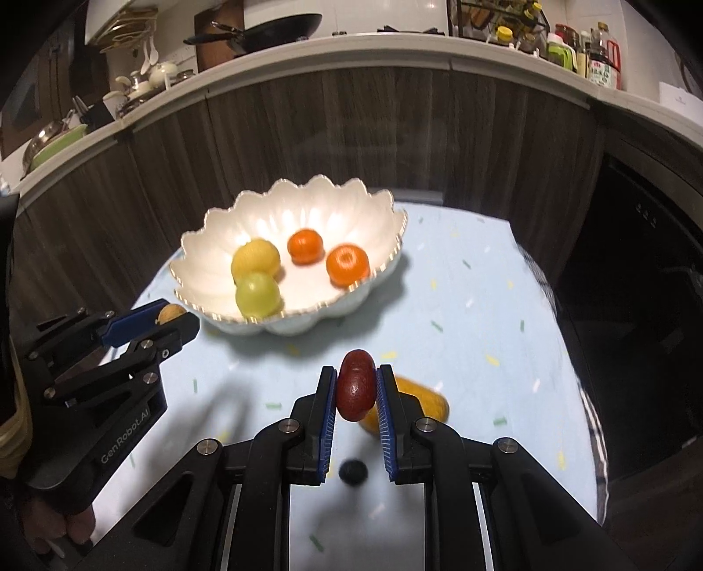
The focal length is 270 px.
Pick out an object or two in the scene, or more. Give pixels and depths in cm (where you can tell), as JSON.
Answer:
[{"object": "yellow-orange mango-like fruit", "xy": [429, 402]}, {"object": "dark red oval fruit", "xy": [357, 391], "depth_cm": 10.4}]

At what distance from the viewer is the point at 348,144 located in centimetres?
55.1

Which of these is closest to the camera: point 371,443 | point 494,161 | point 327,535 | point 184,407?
point 327,535

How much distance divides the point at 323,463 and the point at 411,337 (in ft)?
0.666

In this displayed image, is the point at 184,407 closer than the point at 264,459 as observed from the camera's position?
No

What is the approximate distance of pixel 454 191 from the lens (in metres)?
0.590

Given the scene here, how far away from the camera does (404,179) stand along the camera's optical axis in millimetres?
596

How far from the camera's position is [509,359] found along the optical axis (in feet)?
0.733

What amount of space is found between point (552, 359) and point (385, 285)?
0.203 m

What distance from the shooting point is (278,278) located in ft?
1.053

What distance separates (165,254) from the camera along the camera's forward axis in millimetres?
861

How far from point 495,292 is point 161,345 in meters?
0.317

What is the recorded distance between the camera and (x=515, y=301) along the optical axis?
270 mm

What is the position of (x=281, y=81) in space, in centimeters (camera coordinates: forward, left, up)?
(44.3, 16.6, 49.8)

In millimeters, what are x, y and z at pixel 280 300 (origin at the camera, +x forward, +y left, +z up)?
(294, 83, 2)

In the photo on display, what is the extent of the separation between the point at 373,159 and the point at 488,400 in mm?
562

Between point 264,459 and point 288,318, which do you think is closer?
point 264,459

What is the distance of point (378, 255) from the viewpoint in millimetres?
308
